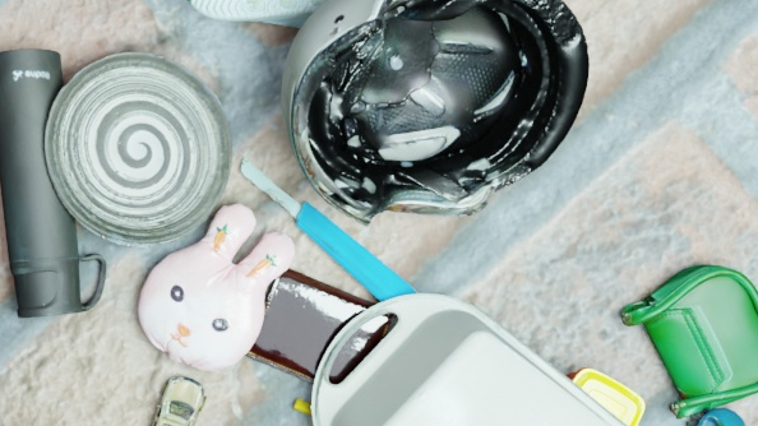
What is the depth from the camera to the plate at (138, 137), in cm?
109.4
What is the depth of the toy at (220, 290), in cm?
110.3
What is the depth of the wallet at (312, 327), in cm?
112.8
